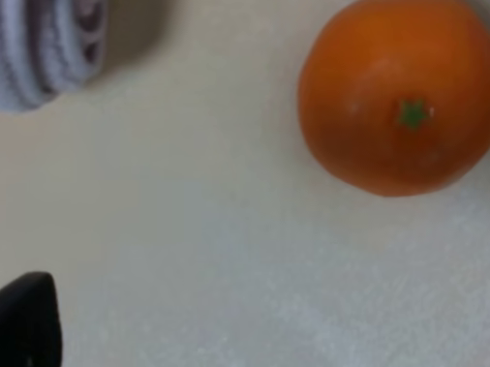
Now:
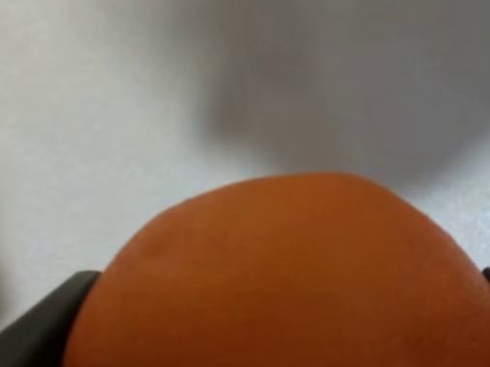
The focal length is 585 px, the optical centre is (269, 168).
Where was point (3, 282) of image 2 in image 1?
[166, 19]
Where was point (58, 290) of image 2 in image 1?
on the gripper
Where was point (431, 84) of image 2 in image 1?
out of view
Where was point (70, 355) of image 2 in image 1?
on the gripper
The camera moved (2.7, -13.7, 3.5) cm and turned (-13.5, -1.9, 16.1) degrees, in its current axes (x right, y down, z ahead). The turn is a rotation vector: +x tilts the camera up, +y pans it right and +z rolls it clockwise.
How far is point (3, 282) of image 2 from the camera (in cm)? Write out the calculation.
Match in image 1: (166, 19)
Lens distortion: small
Without the rotation = (166, 19) rotated by (13.5, 1.9, -16.1) degrees = (117, -101)
Parallax in y = -101 - 282 = -383 px
Pixels from centre = -101 - 168 = -269 px
Depth = (focal length · move down - pixels from centre · move ahead) / parallax = (585 · (-13.7) - (-269) · 3.5) / (-383) = (-8014.5 - (-941.5)) / (-383) = -7073 / (-383) = 18.5 cm
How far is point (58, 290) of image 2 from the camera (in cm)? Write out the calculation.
Match in image 1: it moves with the camera, so can't triangulate
Depth by eye ≈ 11.0 cm
